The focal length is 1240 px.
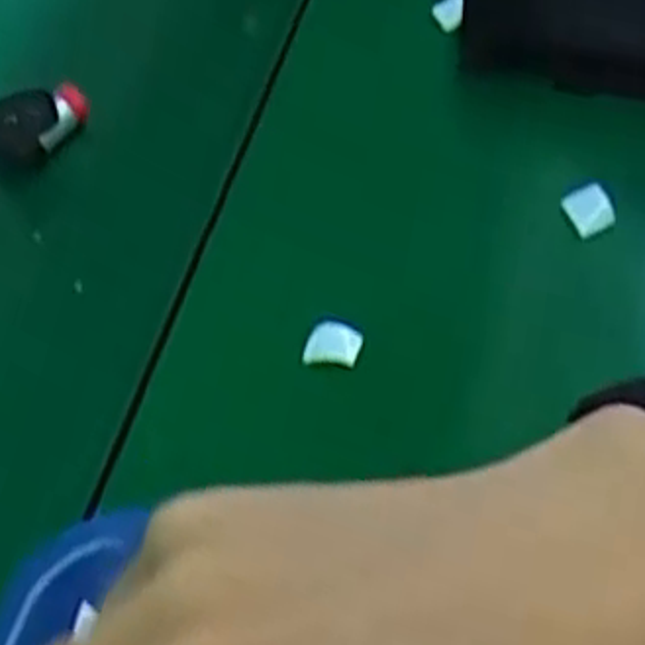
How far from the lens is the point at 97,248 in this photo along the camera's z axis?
2.110 feet

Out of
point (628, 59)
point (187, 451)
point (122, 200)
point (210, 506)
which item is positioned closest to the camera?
point (210, 506)

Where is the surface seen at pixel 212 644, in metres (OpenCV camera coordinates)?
(-0.016, 0.046, 0.178)

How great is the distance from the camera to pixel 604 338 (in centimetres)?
54.6

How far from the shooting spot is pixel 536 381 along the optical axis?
580 millimetres

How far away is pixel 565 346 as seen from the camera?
0.558 metres

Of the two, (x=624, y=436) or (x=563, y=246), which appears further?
(x=563, y=246)

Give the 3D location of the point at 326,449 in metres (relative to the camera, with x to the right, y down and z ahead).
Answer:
(0.002, 0.068, 0.660)

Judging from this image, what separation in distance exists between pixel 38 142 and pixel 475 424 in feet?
0.819

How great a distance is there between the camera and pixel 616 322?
0.537 meters

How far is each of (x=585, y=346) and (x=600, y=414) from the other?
0.331 meters

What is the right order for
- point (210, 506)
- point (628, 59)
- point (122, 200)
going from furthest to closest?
point (122, 200), point (628, 59), point (210, 506)

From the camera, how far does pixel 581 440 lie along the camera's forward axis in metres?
0.227

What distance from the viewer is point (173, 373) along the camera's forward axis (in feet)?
2.171

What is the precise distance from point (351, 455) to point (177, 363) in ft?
0.342

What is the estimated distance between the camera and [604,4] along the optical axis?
50.5 cm

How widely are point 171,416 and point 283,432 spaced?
2.48 inches

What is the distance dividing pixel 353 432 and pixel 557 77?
223 millimetres

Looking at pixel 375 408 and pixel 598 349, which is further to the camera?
pixel 375 408

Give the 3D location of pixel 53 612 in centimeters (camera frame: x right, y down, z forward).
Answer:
(-7.9, 8.5, 36.6)

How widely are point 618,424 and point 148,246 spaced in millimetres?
435

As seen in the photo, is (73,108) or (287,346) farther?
(287,346)

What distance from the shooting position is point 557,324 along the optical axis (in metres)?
0.551
